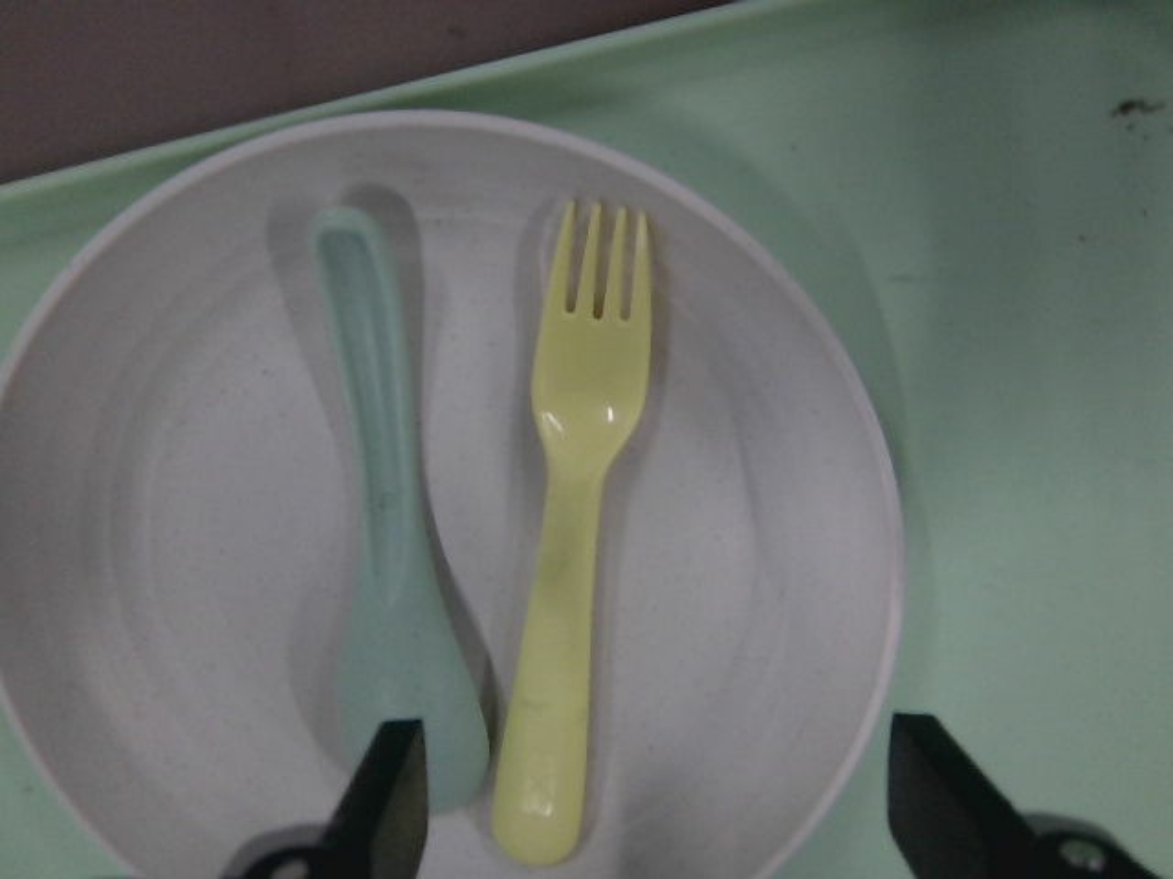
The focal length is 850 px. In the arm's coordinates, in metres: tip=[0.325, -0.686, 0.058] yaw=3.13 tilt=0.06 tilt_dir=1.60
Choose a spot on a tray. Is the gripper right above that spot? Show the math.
Tray: pixel (955, 169)
Where the gripper would land: (640, 648)
Gap right in the picture ≈ 0.072 m
Gap up in the picture ≈ 0.111 m
Picture right, in the arm's axes = (cos(yaw), sin(yaw)) = (cos(3.13), sin(3.13)) = (-1.000, 0.012)
Picture up, in the arm's axes = (-sin(yaw), cos(yaw)) = (-0.012, -1.000)
Move = gap right × picture right + gap up × picture up = 0.072 × (-1.000, 0.012) + 0.111 × (-0.012, -1.000) = (-0.073, -0.110) m
New position = tip + move = (0.325, -0.686) + (-0.073, -0.110) = (0.252, -0.796) m
Length of the move = √((-0.073)² + (-0.110)²) = 0.132 m
Lined up (within 0.02 m)? 0.132 ≥ 0.02, so no
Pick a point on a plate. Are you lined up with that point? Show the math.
Plate: pixel (180, 526)
Where the gripper would land: (640, 648)
Gap right in the picture ≈ -0.106 m
Gap up in the picture ≈ 0.036 m
Picture right, in the arm's axes = (cos(yaw), sin(yaw)) = (cos(3.13), sin(3.13)) = (-1.000, 0.012)
Picture up, in the arm's axes = (-sin(yaw), cos(yaw)) = (-0.012, -1.000)
Move = gap right × picture right + gap up × picture up = -0.106 × (-1.000, 0.012) + 0.036 × (-0.012, -1.000) = (0.106, -0.037) m
New position = tip + move = (0.325, -0.686) + (0.106, -0.037) = (0.431, -0.723) m
Length of the move = √(0.106² + (-0.037)²) = 0.112 m
Lined up (within 0.02 m)? 0.112 ≥ 0.02, so no
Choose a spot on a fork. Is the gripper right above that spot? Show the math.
Fork: pixel (589, 392)
Where the gripper would land: (640, 648)
Gap right in the picture ≈ -0.011 m
Gap up in the picture ≈ 0.065 m
Picture right, in the arm's axes = (cos(yaw), sin(yaw)) = (cos(3.13), sin(3.13)) = (-1.000, 0.012)
Picture up, in the arm's axes = (-sin(yaw), cos(yaw)) = (-0.012, -1.000)
Move = gap right × picture right + gap up × picture up = -0.011 × (-1.000, 0.012) + 0.065 × (-0.012, -1.000) = (0.010, -0.065) m
New position = tip + move = (0.325, -0.686) + (0.010, -0.065) = (0.335, -0.751) m
Length of the move = √(0.010² + (-0.065)²) = 0.066 m
Lined up (within 0.02 m)? 0.066 ≥ 0.02, so no
